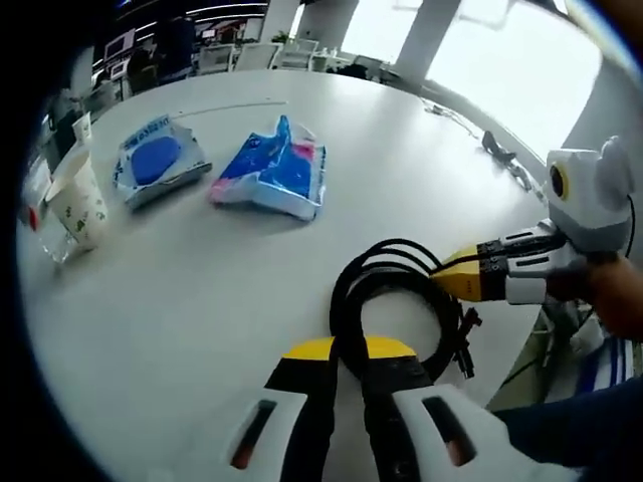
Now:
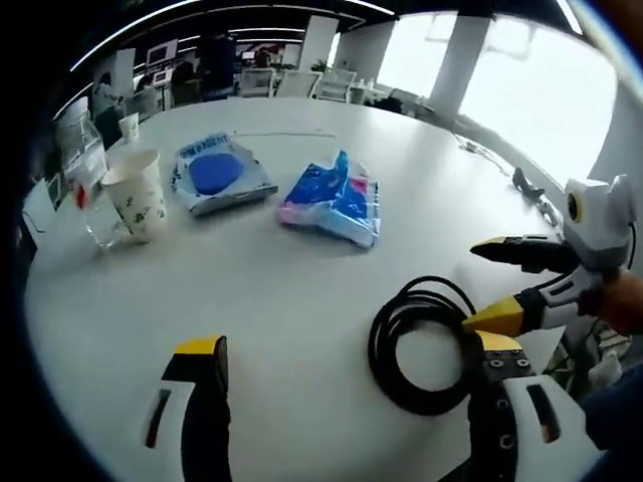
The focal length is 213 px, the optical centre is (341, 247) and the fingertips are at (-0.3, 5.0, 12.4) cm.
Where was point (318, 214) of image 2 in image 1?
[248, 187]
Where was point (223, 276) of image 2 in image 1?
[159, 271]
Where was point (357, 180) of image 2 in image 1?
[301, 145]
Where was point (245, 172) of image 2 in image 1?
[182, 153]
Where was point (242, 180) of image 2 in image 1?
[179, 162]
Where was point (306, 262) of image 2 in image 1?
[242, 243]
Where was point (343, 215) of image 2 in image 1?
[275, 186]
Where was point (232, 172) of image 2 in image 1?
[170, 155]
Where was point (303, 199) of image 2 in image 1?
[239, 173]
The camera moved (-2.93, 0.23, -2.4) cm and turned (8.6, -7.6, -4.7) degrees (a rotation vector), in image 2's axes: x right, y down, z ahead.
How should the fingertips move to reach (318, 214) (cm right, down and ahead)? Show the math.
Same point in image 1: (248, 187)
Lens distortion: too large to triangulate
Depth ≈ 19.3 cm
Right of the camera = (x − centre x) × depth / focal length = (318 − 341) × 19.3 / 213 = -2.1 cm
Down from the camera = (y − centre y) × depth / focal length = (214 − 247) × 19.3 / 213 = -3.0 cm
Offset = (right, down, depth) − fingertips = (-2.1, -3.0, 19.3) − (-0.3, 5.0, 12.4) = (-1.8, -8.0, 6.9) cm
Between the fingers? no
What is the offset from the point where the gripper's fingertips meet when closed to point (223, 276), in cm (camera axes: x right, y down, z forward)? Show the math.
Same point in image 1: (159, 271)
Lens distortion: too large to triangulate
Depth ≈ 16.0 cm
Right of the camera ≈ -10.0 cm
Down from the camera ≈ 2.5 cm
Offset = (right, down, depth) − fingertips = (-10.0, 2.5, 16.0) − (-0.3, 5.0, 12.4) = (-9.7, -2.5, 3.6) cm
Between the fingers? no
